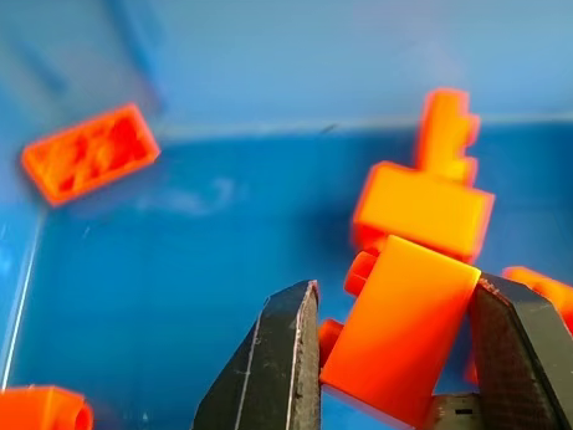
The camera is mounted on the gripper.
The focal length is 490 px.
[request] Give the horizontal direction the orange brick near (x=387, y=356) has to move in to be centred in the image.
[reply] left
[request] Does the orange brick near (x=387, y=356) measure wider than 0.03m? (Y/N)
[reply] N
